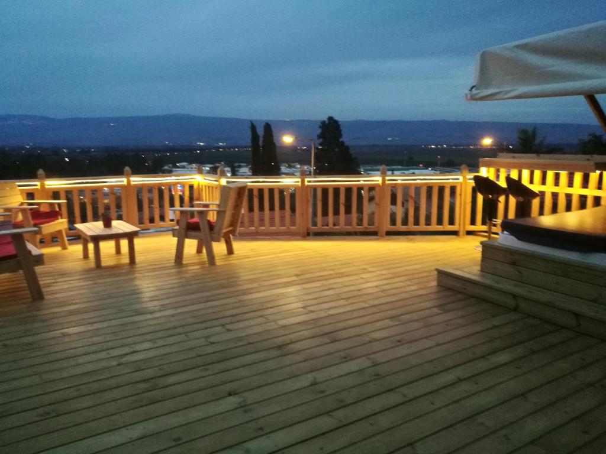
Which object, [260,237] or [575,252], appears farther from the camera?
[260,237]

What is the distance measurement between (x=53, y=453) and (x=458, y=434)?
1.74 meters

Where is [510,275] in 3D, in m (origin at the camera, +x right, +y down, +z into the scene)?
(1.74, 0.41, 3.80)

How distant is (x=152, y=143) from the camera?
56.7ft

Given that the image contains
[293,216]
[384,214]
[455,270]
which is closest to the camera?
[455,270]

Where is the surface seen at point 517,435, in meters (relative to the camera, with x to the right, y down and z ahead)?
(0.94, 0.92, 1.98)

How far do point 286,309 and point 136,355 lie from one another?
48.1 inches

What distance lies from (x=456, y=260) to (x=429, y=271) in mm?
691

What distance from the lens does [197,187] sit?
23.9 ft

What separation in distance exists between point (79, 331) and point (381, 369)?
214 centimetres

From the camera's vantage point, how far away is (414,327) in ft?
10.6

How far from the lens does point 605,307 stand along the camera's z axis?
314cm

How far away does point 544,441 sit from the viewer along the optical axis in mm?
1944

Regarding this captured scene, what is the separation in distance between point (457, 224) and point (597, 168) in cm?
201

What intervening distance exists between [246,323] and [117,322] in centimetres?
98

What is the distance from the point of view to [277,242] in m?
6.43

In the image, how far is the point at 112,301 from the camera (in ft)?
12.8

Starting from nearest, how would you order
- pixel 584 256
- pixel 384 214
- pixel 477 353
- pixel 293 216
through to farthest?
pixel 477 353 → pixel 584 256 → pixel 384 214 → pixel 293 216

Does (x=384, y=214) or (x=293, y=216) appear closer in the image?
(x=384, y=214)

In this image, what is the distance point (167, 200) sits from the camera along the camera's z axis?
7.00 meters

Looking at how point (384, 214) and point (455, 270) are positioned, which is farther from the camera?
point (384, 214)

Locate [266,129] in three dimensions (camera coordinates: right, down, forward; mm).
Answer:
(-1736, -4596, 21234)

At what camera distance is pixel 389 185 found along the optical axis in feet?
21.4
